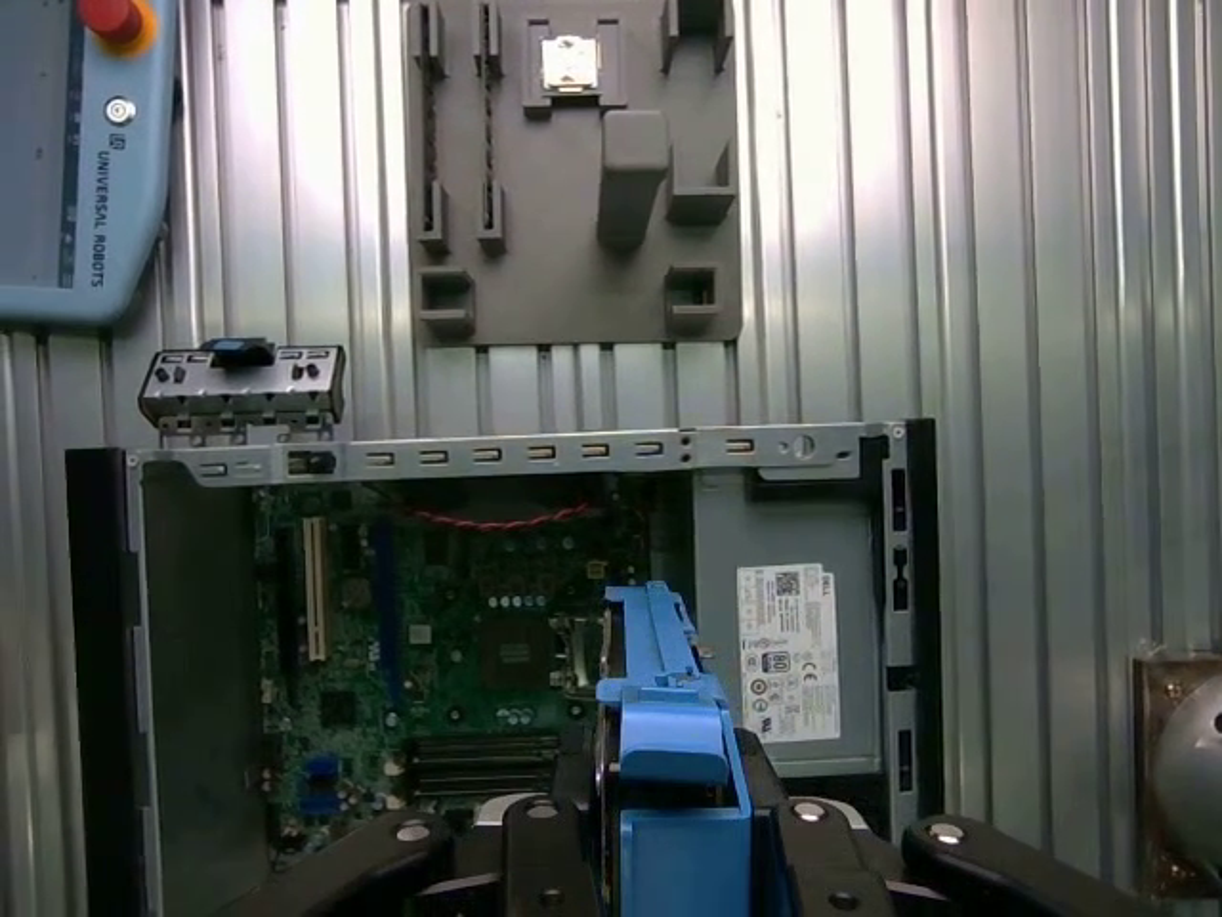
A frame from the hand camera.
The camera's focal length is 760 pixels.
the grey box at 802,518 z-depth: 32.6 centimeters
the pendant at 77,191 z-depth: 43.8 centimeters
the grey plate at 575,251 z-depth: 47.1 centimeters
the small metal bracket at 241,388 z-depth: 34.3 centimeters
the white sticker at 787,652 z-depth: 32.8 centimeters
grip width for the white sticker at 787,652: 4.2 centimeters
